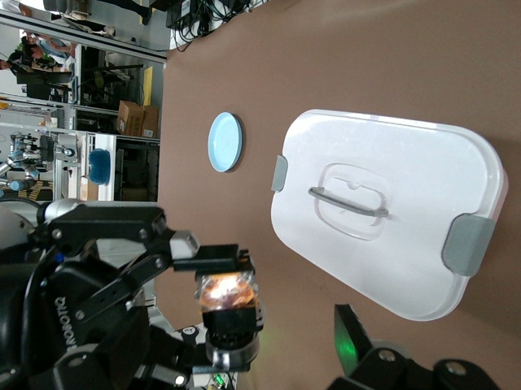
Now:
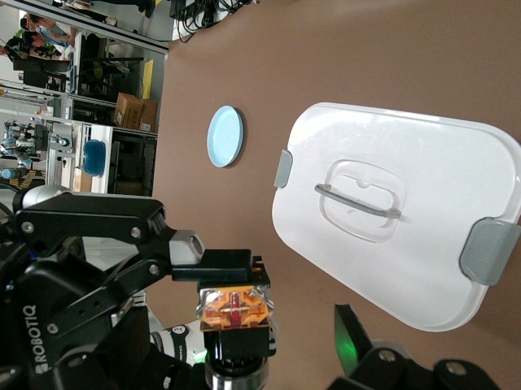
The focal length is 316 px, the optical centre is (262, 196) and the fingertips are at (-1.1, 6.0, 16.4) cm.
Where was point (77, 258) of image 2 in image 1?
[95, 258]
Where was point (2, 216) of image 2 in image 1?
[29, 227]
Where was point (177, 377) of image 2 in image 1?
[183, 355]
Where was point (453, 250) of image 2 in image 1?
[435, 245]
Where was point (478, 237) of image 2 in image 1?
[457, 232]
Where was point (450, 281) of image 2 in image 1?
[434, 274]
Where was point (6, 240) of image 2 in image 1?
[33, 248]
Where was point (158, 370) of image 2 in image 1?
[166, 350]
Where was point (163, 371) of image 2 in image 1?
[171, 350]
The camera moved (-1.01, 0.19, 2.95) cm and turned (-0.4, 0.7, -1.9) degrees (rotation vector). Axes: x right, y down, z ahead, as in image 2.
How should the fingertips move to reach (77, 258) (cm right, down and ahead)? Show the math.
Match in image 1: (95, 258)
Lens distortion: small, but the parallax is too slight for a reliable depth
Estimated depth ≈ 14.6 cm
Right of the camera = (x - centre x) · depth / focal length = (77 - 262) · 14.6 / 316 = -8.5 cm
Down from the camera = (y - centre y) · depth / focal length = (258 - 196) · 14.6 / 316 = 2.9 cm
From the fingertips = (right, down, depth) - fingertips = (-8.5, 2.9, 14.6) - (-1.1, 6.0, 16.4) = (-7.4, -3.1, -1.8) cm
Would closing now pinch that exact spot? no
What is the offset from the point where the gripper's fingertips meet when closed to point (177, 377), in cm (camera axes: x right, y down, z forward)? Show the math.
Match in image 1: (183, 355)
Lens distortion: small
With the camera's turn undone = (183, 355) rotated by (0.4, -0.7, 1.9) degrees = (174, 350)
Disparity in y = 350 - 377 = -27 px
Pixels from centre = 350 - 196 = 154 px
Depth = (focal length · move down - pixels from centre · move ahead) / disparity = (316 · 0.19 - 154 · 2.95) / (-27) = (60.04 - 454.3) / (-27) = -394.26 / (-27) = 14.6 cm
Right of the camera ≈ -4.0 cm
Down from the camera ≈ 8.5 cm
From the fingertips = (right, down, depth) - fingertips = (-4.0, 8.5, 14.6) - (-1.1, 6.0, 16.4) = (-2.9, 2.5, -1.8) cm
Would closing now pinch that exact spot? no
